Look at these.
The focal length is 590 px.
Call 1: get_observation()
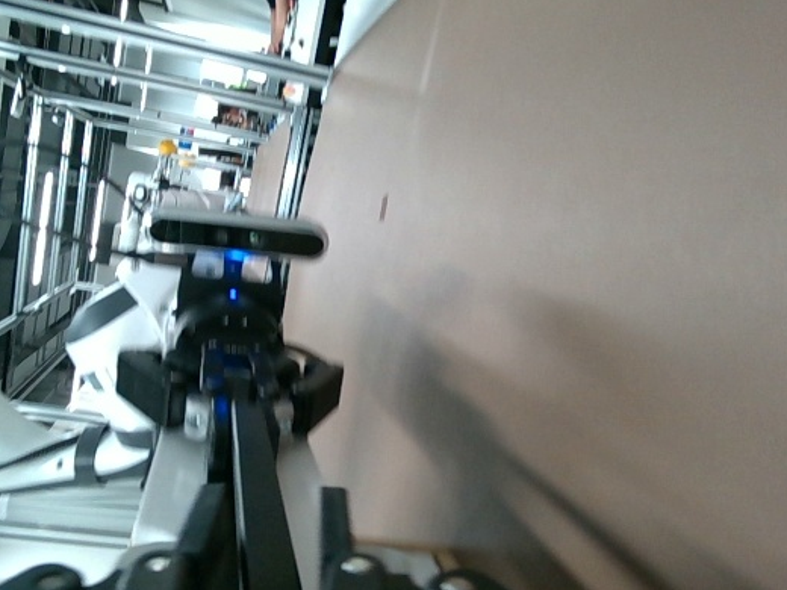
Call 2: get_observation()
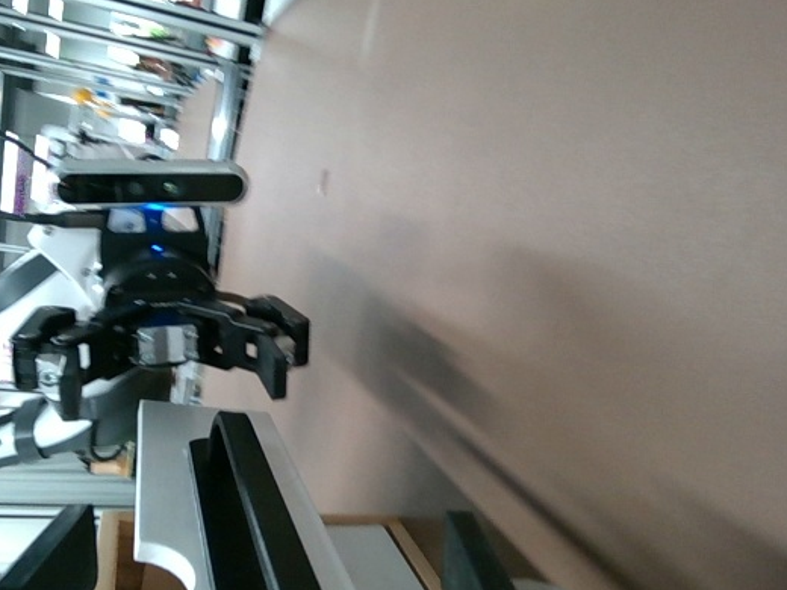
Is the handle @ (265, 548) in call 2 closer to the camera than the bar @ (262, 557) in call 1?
Nope

